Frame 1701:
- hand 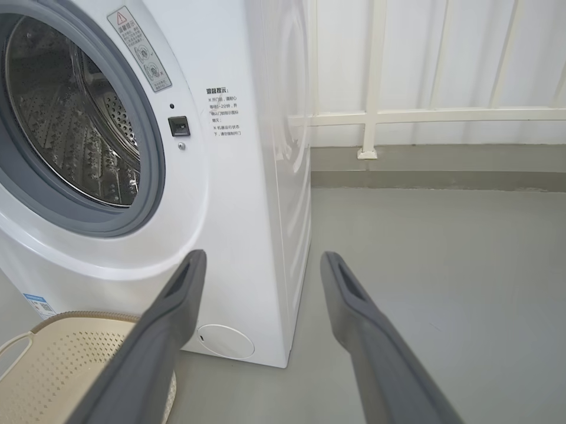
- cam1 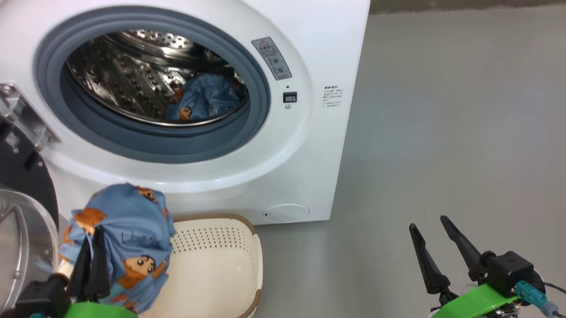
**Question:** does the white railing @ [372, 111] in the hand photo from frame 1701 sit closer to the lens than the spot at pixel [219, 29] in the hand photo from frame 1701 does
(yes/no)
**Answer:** no

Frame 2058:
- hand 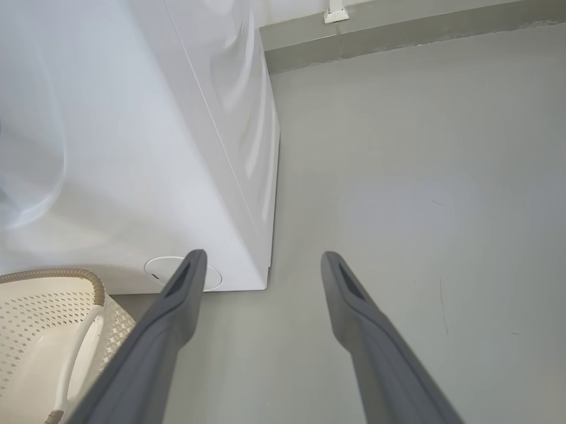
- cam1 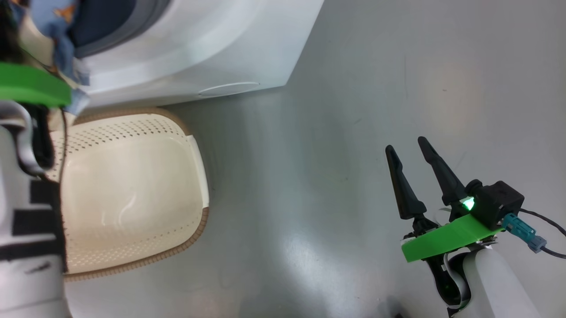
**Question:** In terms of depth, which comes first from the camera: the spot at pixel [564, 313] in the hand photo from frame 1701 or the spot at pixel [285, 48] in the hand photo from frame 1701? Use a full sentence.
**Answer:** The spot at pixel [285, 48] in the hand photo from frame 1701 is the nearer one.

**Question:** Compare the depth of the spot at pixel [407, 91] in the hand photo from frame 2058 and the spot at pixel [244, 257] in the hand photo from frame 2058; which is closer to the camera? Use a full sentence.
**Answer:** The spot at pixel [244, 257] in the hand photo from frame 2058 is the nearer one.

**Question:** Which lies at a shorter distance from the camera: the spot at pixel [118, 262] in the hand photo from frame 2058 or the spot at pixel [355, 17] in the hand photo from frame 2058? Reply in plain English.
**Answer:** The spot at pixel [118, 262] in the hand photo from frame 2058, it seems.

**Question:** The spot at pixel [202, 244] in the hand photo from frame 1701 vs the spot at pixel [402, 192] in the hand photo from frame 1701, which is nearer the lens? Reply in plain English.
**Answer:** The spot at pixel [202, 244] in the hand photo from frame 1701.

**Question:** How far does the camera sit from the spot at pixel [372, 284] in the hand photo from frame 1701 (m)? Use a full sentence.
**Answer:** The camera is 0.694 meters from the spot at pixel [372, 284] in the hand photo from frame 1701.

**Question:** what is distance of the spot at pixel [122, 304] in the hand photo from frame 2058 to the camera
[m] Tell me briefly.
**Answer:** Estimated at 0.470 meters.

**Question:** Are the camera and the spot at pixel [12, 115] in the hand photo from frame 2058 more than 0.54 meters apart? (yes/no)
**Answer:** no

